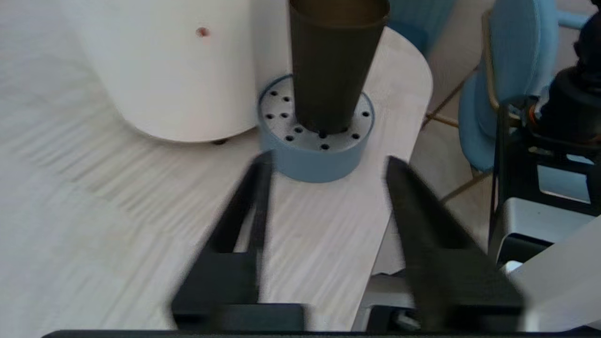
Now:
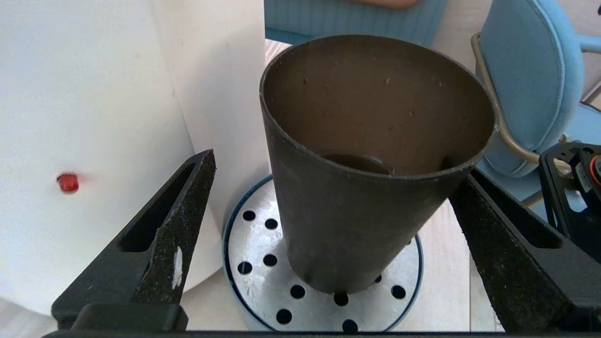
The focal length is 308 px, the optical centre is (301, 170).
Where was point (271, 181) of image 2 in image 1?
[288, 77]
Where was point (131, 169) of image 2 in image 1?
[225, 34]
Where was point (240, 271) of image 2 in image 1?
[267, 117]
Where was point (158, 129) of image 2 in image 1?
[239, 15]
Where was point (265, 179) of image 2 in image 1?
[285, 76]
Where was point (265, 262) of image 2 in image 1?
[281, 115]
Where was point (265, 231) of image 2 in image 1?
[283, 102]
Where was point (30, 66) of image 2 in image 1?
out of view
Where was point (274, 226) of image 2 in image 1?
[288, 100]
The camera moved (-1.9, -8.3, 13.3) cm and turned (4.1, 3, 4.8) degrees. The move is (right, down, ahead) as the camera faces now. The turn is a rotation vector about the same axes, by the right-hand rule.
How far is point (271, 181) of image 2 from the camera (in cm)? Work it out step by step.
In image 1: (288, 77)
Lens distortion: small
With the camera's turn undone = (288, 77) rotated by (-4.1, -3, -4.8) degrees = (265, 102)
Shift in y = 102 - 181 = -79 px
Pixels from centre = 102 - 170 = -68 px
Depth = (focal length * move down - pixels from centre * move ahead) / shift = (308 * (-8.3) - (-68) * 13.3) / (-79) = (-2556.4 - (-904.4)) / (-79) = -1652 / (-79) = 20.9 cm
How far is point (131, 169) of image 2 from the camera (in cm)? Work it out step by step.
In image 1: (225, 34)
Lens distortion: small
With the camera's turn undone = (225, 34) rotated by (-4.1, -3, -4.8) degrees = (200, 65)
Shift in y = 65 - 169 = -104 px
Pixels from centre = 65 - 170 = -105 px
Depth = (focal length * move down - pixels from centre * move ahead) / shift = (308 * (-8.3) - (-105) * 13.3) / (-104) = (-2556.4 - (-1396.5)) / (-104) = -1159.9 / (-104) = 11.2 cm
